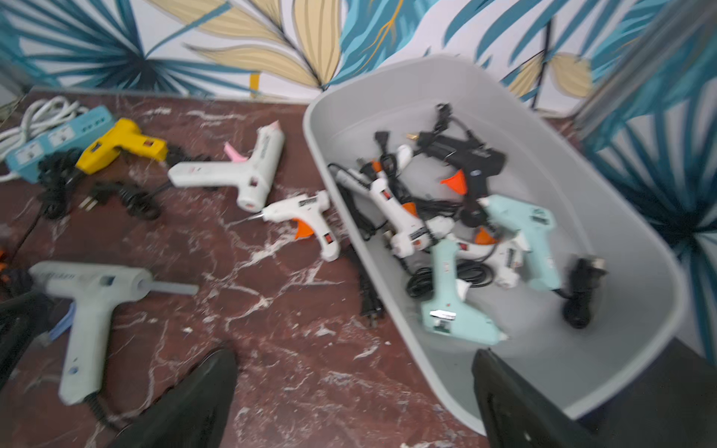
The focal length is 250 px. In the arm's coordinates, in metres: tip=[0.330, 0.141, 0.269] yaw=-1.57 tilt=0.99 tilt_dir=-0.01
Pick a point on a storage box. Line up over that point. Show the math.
Storage box: pixel (621, 233)
Where the gripper would land: (349, 372)
Error right in the image ≈ 0.352 m
Error up in the image ≈ 0.149 m
Image right, in the arm's axes = (cos(yaw), sin(yaw)) = (cos(-1.57), sin(-1.57)) = (0.001, -1.000)
Image up, in the arm's axes = (-sin(yaw), cos(yaw)) = (1.000, 0.001)
Move = error right × image right + error up × image up = 0.352 × (0.001, -1.000) + 0.149 × (1.000, 0.001) = (0.149, -0.352) m
New position = tip + move = (0.330, 0.141) + (0.149, -0.352) = (0.479, -0.211) m
Distance to move = √(0.149² + (-0.352)²) = 0.382 m
Lined up already (within 0.02 m)? 0.382 ≥ 0.02, so no
